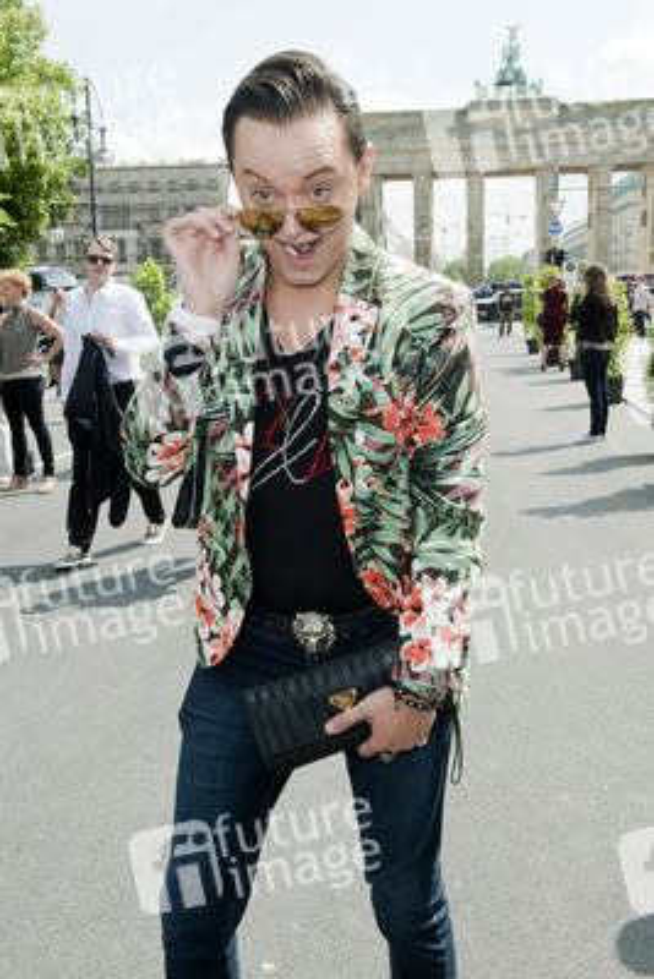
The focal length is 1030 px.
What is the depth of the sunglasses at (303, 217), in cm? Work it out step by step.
Edge pixels: (240, 223), (343, 218)
Real size ≈ 12.5 cm
Apparent size = √((343 - 240)² + (223 - 218)²) = 103 px
Distance from the camera = focal length · real size / apparent size = 1030 · 12.5 / 103 = 125.0 cm
